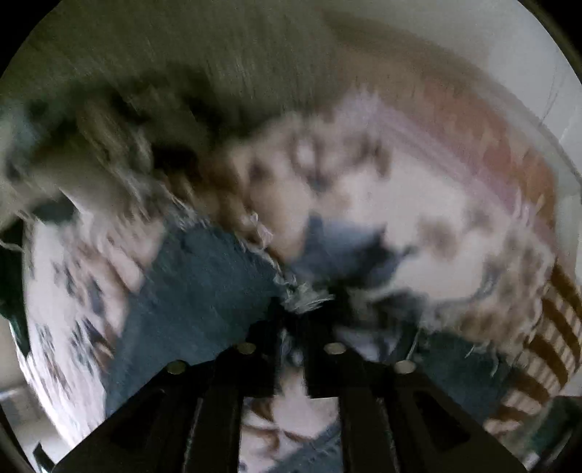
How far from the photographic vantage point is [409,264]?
0.086 meters

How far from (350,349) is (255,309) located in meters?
0.051

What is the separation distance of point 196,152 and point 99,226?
4.32 inches

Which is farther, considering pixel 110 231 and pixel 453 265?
pixel 110 231

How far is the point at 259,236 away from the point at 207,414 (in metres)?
0.077

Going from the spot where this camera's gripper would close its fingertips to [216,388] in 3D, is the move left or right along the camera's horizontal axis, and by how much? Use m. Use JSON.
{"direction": "left", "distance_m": 0.023}

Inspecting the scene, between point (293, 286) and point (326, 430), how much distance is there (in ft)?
0.297

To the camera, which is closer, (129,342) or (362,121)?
(362,121)

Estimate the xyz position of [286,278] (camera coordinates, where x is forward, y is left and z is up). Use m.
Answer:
(0.099, 0.001, -0.014)

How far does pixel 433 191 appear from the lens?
3.47 inches

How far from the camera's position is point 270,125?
0.099 m

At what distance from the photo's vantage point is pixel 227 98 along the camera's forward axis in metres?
0.099

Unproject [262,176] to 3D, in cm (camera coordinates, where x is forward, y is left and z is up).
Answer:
(10.0, 1.2, 3.3)

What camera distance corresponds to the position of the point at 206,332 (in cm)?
11.3

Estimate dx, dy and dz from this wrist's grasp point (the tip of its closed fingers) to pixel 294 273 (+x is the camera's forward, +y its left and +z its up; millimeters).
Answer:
(-31, -2, 25)

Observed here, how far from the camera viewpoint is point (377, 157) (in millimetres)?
90

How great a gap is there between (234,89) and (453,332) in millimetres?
171

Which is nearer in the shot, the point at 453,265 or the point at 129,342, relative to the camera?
the point at 453,265

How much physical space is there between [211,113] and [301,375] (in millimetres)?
150

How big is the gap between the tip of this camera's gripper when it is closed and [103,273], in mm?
149

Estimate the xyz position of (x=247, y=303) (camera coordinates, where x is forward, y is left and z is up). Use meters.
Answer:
(0.106, 0.020, -0.028)

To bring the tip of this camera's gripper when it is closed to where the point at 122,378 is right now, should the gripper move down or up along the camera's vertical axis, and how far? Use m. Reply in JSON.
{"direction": "down", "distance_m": 0.077}

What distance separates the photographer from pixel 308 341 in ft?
0.272

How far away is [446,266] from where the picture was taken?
3.31 inches

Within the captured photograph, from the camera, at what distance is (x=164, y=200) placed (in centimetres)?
11.3
